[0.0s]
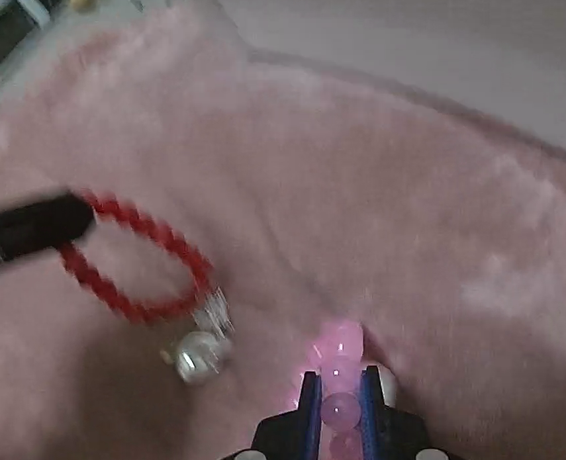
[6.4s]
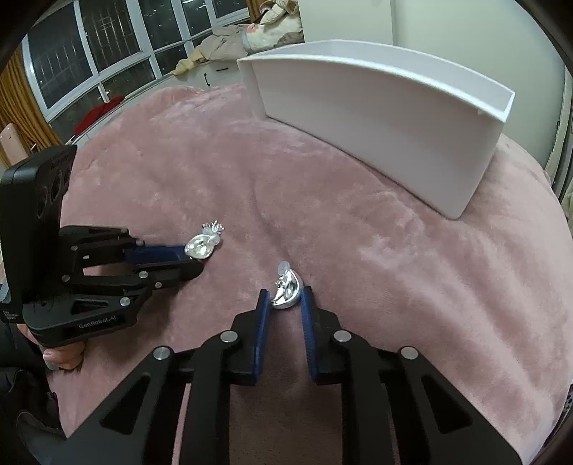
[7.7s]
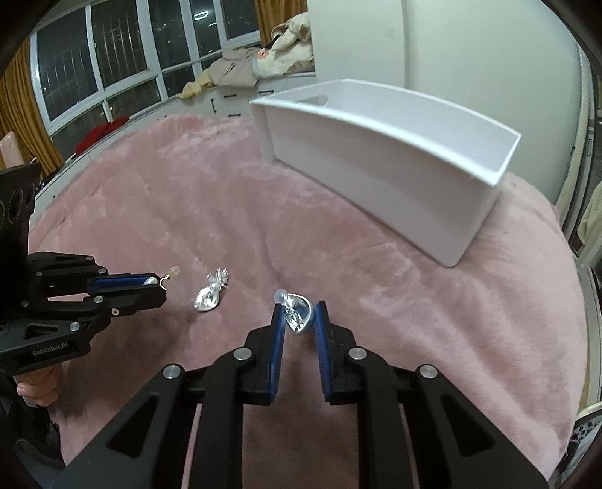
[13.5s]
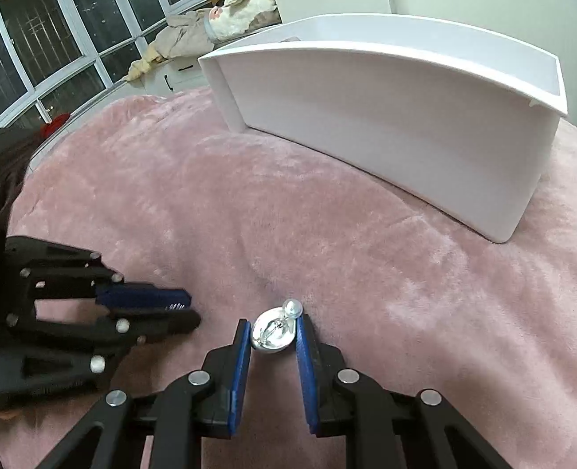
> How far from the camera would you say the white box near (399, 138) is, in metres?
0.143 m
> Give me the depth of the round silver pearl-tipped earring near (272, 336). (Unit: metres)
0.118 m
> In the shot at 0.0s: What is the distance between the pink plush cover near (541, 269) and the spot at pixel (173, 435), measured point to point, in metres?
0.174 m
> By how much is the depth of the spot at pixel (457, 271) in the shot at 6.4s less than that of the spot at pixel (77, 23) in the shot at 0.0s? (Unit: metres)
1.593 m
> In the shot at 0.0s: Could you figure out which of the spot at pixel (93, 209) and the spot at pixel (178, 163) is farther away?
the spot at pixel (178, 163)
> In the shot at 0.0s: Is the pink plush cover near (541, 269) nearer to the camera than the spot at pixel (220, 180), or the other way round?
the pink plush cover near (541, 269)
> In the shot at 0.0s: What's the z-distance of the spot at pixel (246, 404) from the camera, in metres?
0.160 m
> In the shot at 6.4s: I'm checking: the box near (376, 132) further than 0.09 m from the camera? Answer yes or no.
yes
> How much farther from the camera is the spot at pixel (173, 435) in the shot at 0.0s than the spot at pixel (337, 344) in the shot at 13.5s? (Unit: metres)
0.056 m
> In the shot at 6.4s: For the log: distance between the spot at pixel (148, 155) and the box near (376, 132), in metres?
0.349 m
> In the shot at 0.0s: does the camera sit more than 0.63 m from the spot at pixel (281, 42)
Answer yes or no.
no
